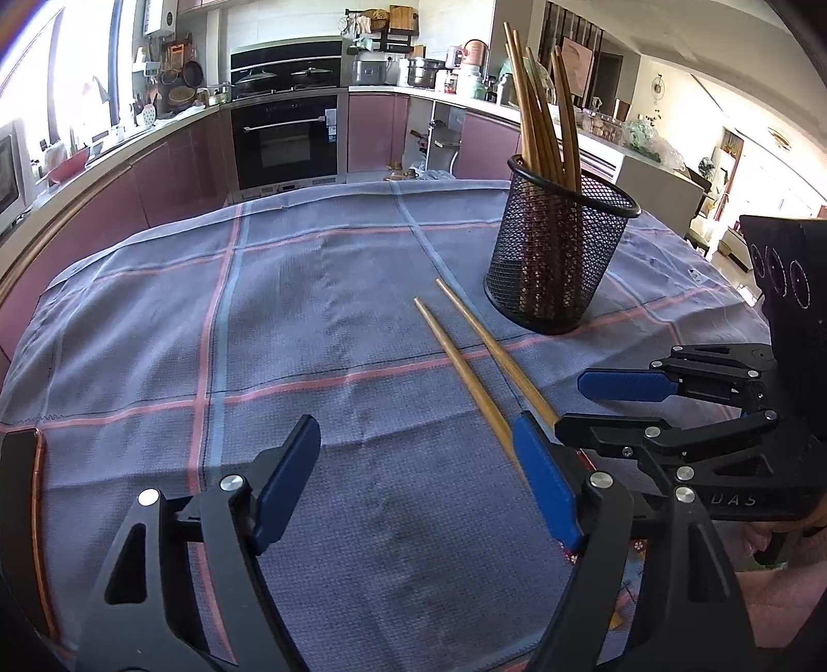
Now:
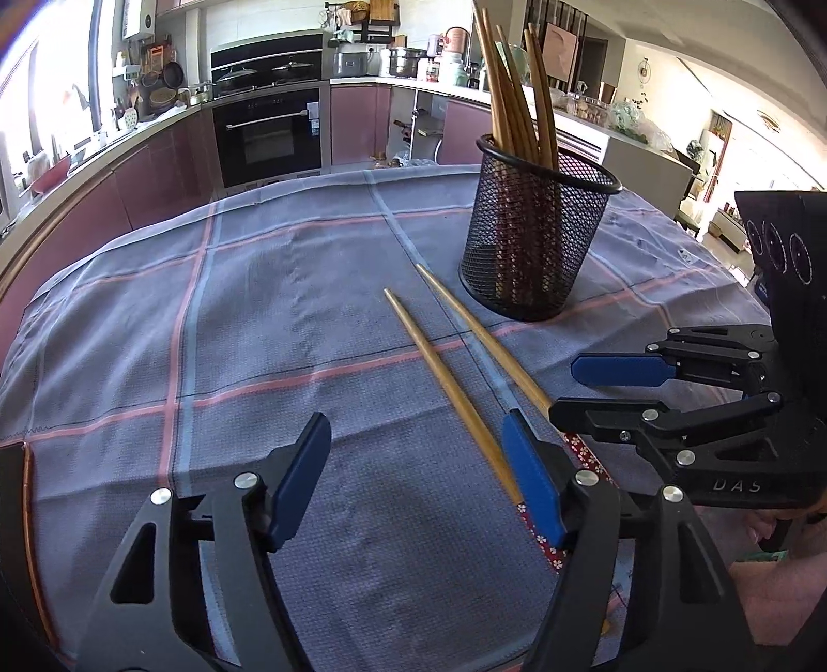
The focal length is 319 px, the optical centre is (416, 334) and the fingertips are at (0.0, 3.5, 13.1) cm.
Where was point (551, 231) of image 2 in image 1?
[573, 250]
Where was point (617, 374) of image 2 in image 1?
[623, 389]
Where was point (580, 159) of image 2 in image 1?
[601, 182]
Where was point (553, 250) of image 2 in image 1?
[574, 268]
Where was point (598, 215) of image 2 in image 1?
[617, 236]
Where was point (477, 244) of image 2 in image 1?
[503, 259]
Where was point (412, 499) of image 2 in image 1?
[442, 496]
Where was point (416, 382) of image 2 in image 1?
[446, 387]
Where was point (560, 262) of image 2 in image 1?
[581, 279]
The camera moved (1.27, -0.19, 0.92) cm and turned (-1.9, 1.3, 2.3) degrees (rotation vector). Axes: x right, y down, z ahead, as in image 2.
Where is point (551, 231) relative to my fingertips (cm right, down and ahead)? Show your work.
In image 1: (573, 250)
Lens distortion: too large to triangulate
Depth ~ 15.1 cm
Right of the camera ~ 7.1 cm
Down from the camera ~ -5.4 cm
From the fingertips = (right, down, depth) - fingertips = (7.1, -5.4, 15.1) - (0.0, 3.5, 13.1) = (7.1, -8.9, 2.0) cm
If I closed now, would that point be between the fingertips? no
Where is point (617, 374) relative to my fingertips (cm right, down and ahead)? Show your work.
In image 1: (623, 389)
Lens distortion: too large to triangulate
Depth ~ 14.3 cm
Right of the camera ~ 10.6 cm
Down from the camera ~ 2.1 cm
From the fingertips = (right, down, depth) - fingertips = (10.6, 2.1, 14.3) - (0.0, 3.5, 13.1) = (10.6, -1.4, 1.2) cm
If I closed now, would that point be between the fingertips? no
